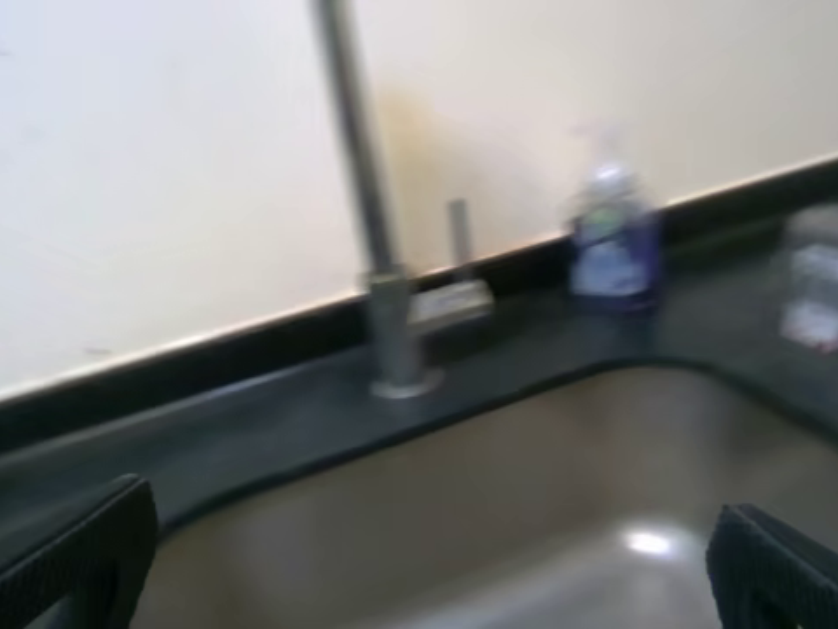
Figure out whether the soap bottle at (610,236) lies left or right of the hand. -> Should be right.
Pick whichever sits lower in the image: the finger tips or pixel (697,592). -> Pixel (697,592) is lower in the image.
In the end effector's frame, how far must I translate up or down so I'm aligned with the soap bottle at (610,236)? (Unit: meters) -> The gripper's vertical error to the soap bottle at (610,236), expressed in its own frame, is 0.090 m down.
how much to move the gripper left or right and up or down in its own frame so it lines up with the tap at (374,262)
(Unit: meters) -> The in-plane displacement from the gripper axis to the tap at (374,262) amounts to 0.047 m left and 0.080 m down.
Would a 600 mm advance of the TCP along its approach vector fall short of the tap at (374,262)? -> No.
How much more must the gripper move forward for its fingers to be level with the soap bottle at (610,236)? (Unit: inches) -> Estimated 15.3 in.
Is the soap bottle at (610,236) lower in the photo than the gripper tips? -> No.
